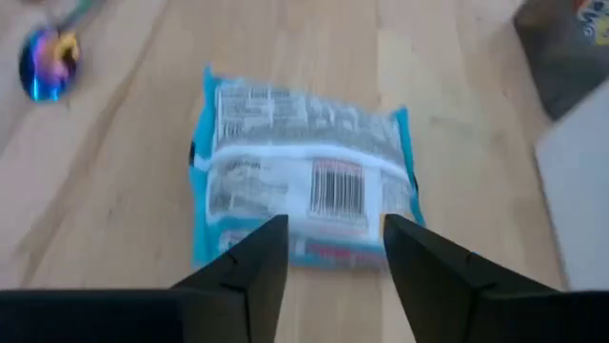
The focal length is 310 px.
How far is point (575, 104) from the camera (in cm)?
27.0
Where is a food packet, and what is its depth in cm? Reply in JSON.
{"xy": [304, 171], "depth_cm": 15.7}
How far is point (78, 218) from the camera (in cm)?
17.1
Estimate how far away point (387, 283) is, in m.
0.189
